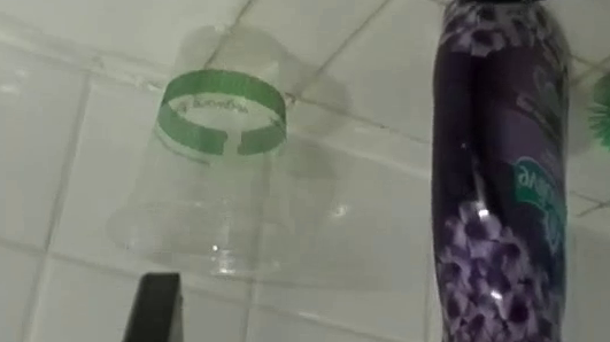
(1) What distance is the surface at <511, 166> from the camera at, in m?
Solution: 0.327 m
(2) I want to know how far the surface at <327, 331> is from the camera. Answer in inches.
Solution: 18.1 in
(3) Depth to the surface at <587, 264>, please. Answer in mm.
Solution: 562 mm
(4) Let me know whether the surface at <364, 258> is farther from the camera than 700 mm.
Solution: No
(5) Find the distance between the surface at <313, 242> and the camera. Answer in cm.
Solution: 47.6 cm
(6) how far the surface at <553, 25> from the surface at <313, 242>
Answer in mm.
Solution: 174 mm
